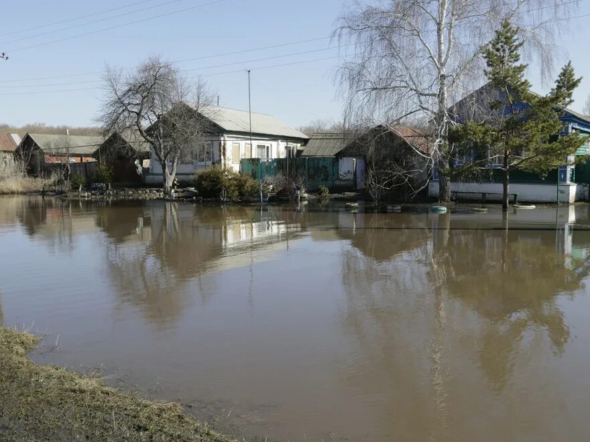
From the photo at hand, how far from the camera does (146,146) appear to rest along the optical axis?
37.1 metres

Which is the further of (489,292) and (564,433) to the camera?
(489,292)

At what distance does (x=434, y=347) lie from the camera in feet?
22.8

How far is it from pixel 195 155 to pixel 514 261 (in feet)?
84.3

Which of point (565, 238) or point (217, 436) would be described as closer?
point (217, 436)

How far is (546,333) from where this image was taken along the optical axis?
7451 millimetres

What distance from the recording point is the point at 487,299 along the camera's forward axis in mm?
9139

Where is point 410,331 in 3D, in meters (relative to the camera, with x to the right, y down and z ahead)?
(1.49, 1.43, 7.55)

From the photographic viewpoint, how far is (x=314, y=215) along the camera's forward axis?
72.4 ft

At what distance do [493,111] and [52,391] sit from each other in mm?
19852

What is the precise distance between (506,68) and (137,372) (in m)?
17.3

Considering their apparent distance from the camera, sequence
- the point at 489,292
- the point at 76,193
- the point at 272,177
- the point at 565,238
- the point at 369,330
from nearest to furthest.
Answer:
the point at 369,330 → the point at 489,292 → the point at 565,238 → the point at 272,177 → the point at 76,193

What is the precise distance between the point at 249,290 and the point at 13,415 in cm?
553

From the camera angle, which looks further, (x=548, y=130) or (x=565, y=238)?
(x=548, y=130)

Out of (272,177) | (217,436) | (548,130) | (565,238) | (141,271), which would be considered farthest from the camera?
(272,177)

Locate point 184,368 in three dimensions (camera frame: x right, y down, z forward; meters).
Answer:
(-1.21, 1.62, 6.36)

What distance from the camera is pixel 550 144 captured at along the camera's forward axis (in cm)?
1982

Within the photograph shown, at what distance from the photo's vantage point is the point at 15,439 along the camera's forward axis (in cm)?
421

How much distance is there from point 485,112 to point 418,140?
411 centimetres

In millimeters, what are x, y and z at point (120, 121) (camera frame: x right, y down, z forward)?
(-9824, -5600, 32376)

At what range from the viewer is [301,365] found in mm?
6452

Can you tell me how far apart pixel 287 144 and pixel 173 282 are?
105 feet

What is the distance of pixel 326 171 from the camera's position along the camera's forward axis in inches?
1284
